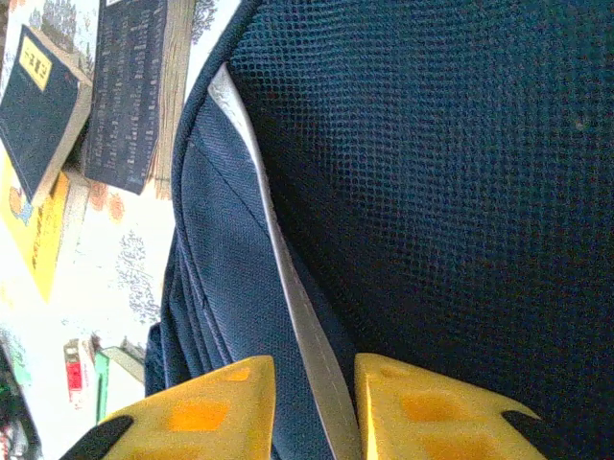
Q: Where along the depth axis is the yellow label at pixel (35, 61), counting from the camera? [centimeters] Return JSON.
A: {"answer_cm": 38.7}
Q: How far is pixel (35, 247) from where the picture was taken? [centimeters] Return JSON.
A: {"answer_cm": 39.8}
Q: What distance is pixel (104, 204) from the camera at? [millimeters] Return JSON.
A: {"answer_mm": 331}
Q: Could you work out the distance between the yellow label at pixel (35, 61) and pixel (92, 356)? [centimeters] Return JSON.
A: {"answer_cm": 30.9}
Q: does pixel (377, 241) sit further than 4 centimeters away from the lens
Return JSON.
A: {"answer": true}
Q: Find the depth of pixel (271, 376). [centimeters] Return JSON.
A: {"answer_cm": 9.1}
